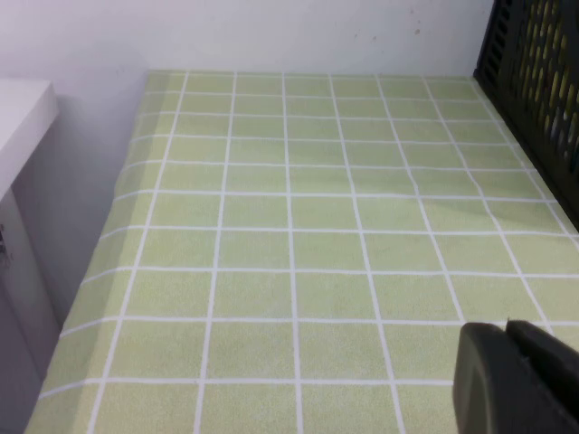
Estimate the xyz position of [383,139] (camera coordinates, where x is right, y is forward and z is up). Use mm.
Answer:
(82, 488, 74)

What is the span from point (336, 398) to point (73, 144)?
47.5 centimetres

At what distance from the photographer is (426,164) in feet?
1.512

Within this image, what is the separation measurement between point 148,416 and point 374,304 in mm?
143

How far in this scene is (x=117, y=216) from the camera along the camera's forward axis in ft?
1.278

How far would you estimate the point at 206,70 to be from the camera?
0.583m

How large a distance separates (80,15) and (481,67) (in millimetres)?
411

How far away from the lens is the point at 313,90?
0.560m

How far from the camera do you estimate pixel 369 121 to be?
51.4 centimetres

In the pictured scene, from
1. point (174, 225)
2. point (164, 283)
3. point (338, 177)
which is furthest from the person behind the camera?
point (338, 177)

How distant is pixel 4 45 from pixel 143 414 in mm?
447

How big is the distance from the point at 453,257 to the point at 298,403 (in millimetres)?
155

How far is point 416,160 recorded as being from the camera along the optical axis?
464 mm

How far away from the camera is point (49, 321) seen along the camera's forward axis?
0.685 meters

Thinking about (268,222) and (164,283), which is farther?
(268,222)

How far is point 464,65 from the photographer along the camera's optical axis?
1.972 ft

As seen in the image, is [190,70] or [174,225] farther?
[190,70]

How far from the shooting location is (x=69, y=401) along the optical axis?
0.891 feet

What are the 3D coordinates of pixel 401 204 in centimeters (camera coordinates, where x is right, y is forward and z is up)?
(8.3, 41.3, 1.4)

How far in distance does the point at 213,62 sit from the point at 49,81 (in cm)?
16.8

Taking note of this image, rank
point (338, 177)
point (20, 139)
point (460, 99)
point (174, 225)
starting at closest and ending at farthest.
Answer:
1. point (174, 225)
2. point (338, 177)
3. point (20, 139)
4. point (460, 99)

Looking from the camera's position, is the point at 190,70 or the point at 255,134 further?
the point at 190,70

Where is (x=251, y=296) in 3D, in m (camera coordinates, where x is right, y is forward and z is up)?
(-0.023, 0.332, -0.044)
